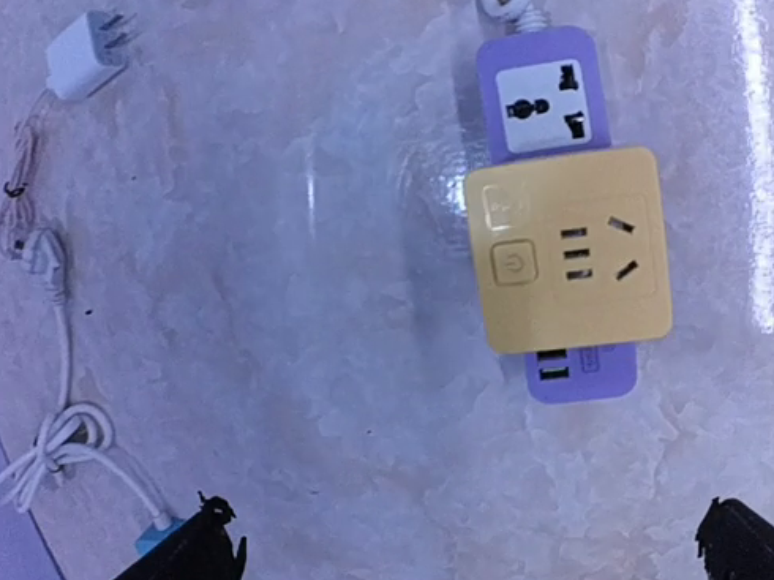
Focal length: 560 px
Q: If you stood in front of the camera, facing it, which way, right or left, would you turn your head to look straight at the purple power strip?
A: left
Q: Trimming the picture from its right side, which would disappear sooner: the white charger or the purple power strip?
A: the purple power strip
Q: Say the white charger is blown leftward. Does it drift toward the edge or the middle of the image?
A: the edge
